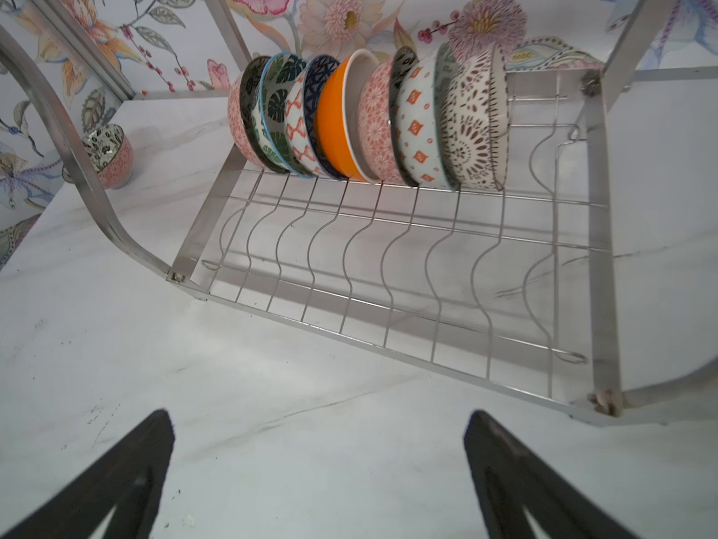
What lateral direction should the gripper take to approach the bowl at (427,81)? right
Answer left or right: which side of the dish rack at (442,279) is the hand on in the photo? left
To be placed on the bowl at (427,81), does the dish rack at (442,279) have to go down or up in the frame? up
Does 8 centimeters of forward motion overshoot the bowl at (427,81), in terms of where the gripper's fingertips end up? Answer yes or no. no
